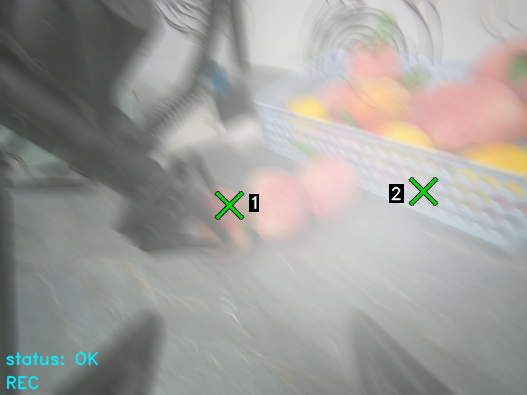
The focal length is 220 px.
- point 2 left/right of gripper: right
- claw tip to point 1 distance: 161 millimetres
